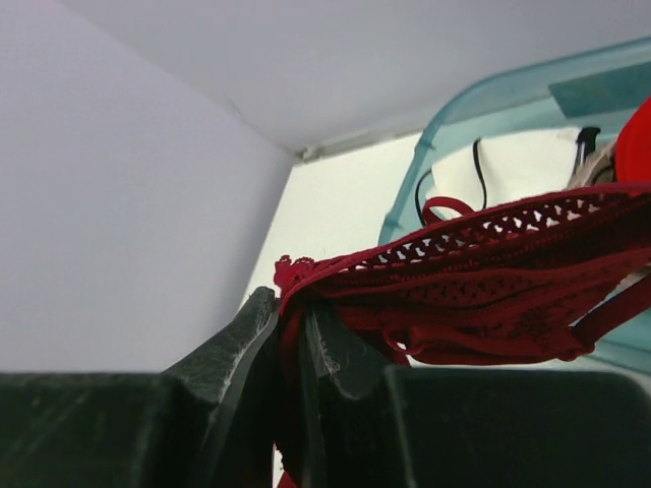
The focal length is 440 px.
How far does the camera sit from point (343, 83)? In cm, please.
65.9

So how far is point (343, 83) from point (552, 282)? In cm, please.
59.6

Report the depth value at point (552, 282). In cm, please.
11.7

I need to know which is nearer the camera, point (451, 356) or point (103, 250).
point (451, 356)

